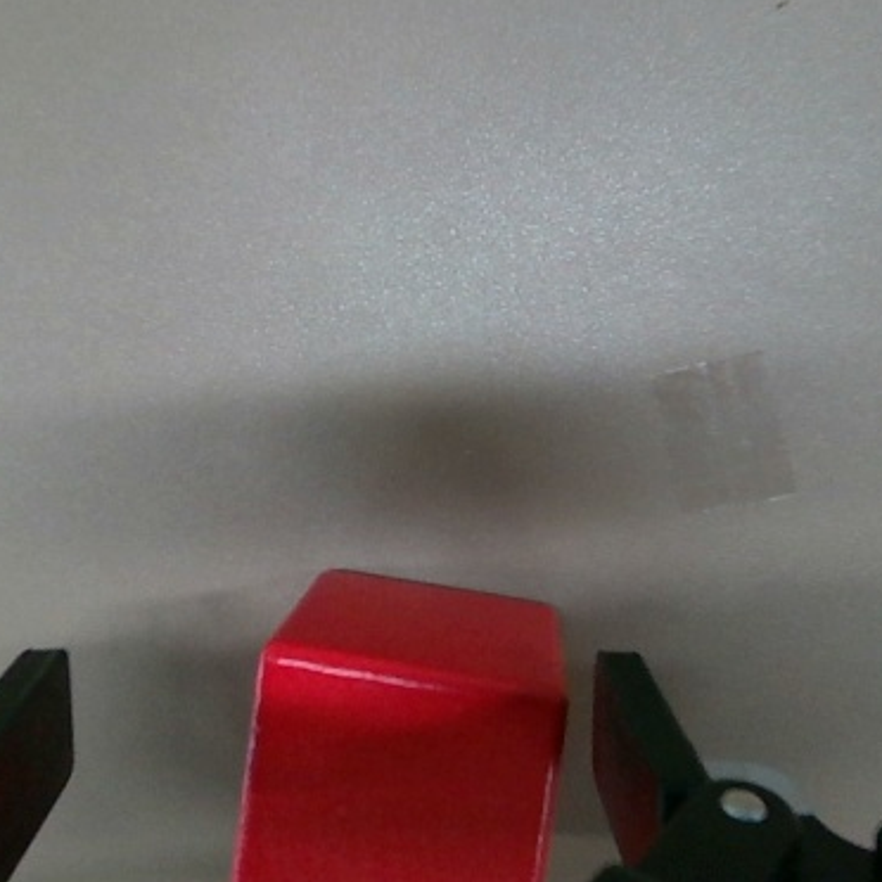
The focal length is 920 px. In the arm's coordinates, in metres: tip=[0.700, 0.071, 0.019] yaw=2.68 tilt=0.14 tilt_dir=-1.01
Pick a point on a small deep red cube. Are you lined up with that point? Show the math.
Small deep red cube: at (406, 731)
Where the gripper would land: (333, 675)
Gap right in the image ≈ 0.015 m
Gap up in the image ≈ -0.001 m
Image right, in the arm's axes = (cos(yaw), sin(yaw)) = (cos(2.68), sin(2.68)) = (-0.895, 0.445)
Image up, in the arm's axes = (-sin(yaw), cos(yaw)) = (-0.445, -0.895)
Move = gap right × image right + gap up × image up = 0.015 × (-0.895, 0.445) + (-0.001) × (-0.445, -0.895) = (-0.013, 0.008) m
Goal = tip + move = (0.700, 0.071) + (-0.013, 0.008) = (0.687, 0.079) m
Length of the move = √((-0.013)² + 0.008²) = 0.015 m
Lined up (within 0.02 m)? 0.015 < 0.02, so yes
